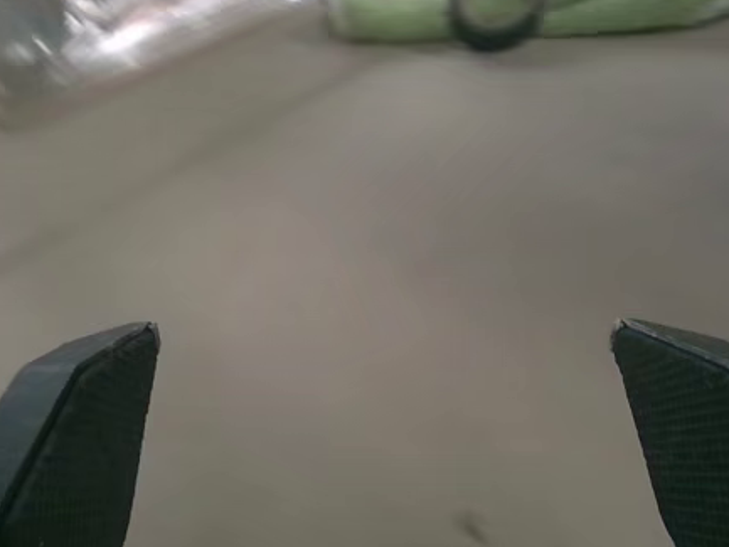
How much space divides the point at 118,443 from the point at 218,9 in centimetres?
38.7

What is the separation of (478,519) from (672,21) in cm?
32.9

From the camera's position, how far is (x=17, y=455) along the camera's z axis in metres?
0.06

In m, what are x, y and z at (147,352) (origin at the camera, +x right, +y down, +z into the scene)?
(-0.032, 0.012, 0.095)

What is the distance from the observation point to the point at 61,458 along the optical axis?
64 millimetres

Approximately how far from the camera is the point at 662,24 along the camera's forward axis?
367mm

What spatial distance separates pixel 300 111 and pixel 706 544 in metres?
0.29

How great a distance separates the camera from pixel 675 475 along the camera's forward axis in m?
0.09

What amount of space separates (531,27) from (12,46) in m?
0.27

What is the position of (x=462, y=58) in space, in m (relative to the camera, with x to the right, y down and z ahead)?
(0.052, -0.116, 0.370)

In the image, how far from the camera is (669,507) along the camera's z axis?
87 millimetres

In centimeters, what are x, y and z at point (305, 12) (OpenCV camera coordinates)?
(-3.9, -17.0, 44.2)

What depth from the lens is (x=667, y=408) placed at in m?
0.09

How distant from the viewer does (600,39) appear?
1.216ft

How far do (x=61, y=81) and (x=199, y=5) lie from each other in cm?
10.2

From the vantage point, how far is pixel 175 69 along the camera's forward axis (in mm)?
397

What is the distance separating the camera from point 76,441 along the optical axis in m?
0.07

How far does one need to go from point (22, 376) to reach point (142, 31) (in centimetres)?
35.4
